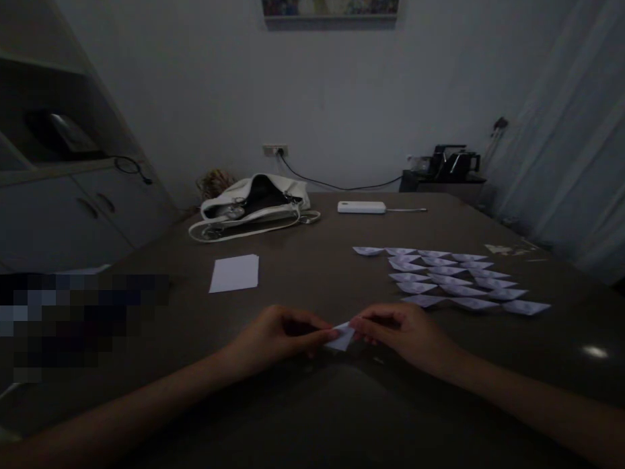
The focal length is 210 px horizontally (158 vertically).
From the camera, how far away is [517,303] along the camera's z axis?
0.28 m

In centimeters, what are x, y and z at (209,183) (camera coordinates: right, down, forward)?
(-61.8, -41.6, 139.0)

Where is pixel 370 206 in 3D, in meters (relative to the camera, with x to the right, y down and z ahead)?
(0.181, -0.115, 0.653)

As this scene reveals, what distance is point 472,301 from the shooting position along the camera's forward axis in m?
0.29

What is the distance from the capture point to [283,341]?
215 mm

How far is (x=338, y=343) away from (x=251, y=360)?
0.293ft

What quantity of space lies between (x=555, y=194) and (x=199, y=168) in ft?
6.94

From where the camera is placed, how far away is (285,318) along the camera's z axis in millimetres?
231

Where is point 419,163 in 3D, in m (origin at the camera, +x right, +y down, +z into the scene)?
(0.651, -0.572, 1.247)

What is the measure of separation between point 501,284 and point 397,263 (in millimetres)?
162

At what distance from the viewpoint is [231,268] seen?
16.54 inches

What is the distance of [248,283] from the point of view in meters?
0.38

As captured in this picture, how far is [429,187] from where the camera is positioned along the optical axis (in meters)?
1.18

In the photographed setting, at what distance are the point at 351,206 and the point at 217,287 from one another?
1.532 feet

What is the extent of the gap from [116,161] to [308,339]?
134.3cm

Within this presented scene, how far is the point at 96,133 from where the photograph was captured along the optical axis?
1028 millimetres

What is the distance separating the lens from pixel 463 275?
13.40 inches

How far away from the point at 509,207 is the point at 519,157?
1.214 feet
